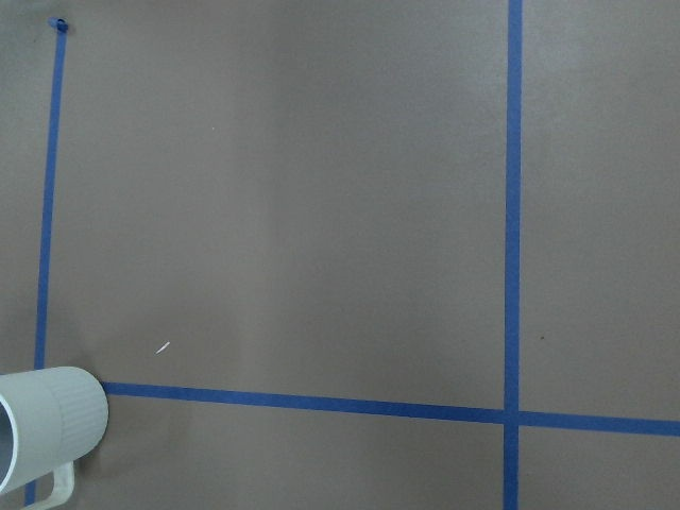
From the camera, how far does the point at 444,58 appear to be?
1.245 feet

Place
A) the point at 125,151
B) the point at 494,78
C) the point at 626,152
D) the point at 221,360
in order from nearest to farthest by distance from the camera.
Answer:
the point at 626,152 < the point at 494,78 < the point at 221,360 < the point at 125,151

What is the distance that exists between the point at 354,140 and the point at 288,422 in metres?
0.23

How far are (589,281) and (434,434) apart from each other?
156 millimetres

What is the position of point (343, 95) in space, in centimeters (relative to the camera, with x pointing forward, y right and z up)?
(39.3, 0.2, 12.7)

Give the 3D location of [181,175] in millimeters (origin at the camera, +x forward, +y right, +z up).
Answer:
(416, -136, 66)

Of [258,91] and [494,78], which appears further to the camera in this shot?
[258,91]

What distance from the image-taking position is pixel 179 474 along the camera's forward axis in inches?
15.53

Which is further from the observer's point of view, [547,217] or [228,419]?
[228,419]

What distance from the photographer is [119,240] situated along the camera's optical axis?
0.42 metres

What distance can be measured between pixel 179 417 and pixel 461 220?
0.27 metres

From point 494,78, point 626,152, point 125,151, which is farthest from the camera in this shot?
point 125,151

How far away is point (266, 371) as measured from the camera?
0.39 m

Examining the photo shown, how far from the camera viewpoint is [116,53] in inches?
17.27

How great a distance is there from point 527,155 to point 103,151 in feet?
1.16

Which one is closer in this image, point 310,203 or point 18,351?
point 310,203

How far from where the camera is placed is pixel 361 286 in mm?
377

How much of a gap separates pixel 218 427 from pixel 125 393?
0.09m

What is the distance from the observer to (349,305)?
378mm

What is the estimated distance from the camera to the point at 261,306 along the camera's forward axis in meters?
0.39

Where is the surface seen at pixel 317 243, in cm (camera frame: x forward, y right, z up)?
(38.7, -1.9, 0.8)

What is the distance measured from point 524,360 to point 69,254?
386 millimetres

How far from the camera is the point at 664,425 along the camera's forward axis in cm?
32.9
